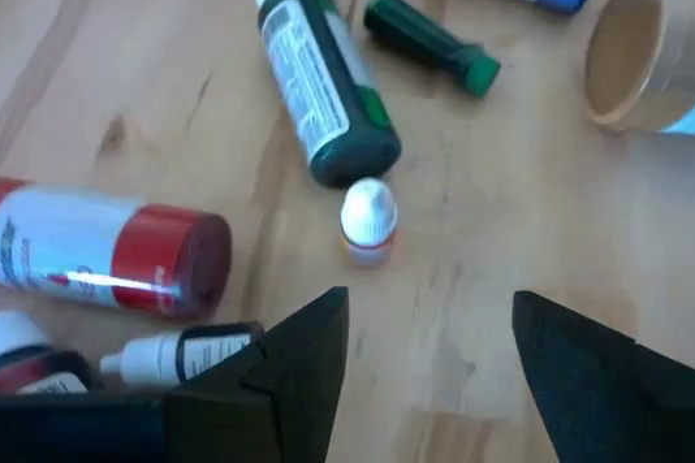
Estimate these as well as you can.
Viewing this image upside down (turned, not mirrored), which side of the dark green-capped bottle @ 326,91 is the red-capped bottle @ 104,249 on, left or right?
A) right
B) left
=> A) right
Taking error as where the robot ended minus where it should be, in image x increasing rightward: if it should be at the dark green-capped bottle @ 326,91 but ended at the red-capped bottle @ 104,249, is the error positive or negative?
A) negative
B) positive
=> A) negative
Moving your eyes downward from the top of the picture, which do you hit first: the dark green-capped bottle @ 326,91 or the red-capped bottle @ 104,249?
A) the dark green-capped bottle
B) the red-capped bottle
=> A) the dark green-capped bottle
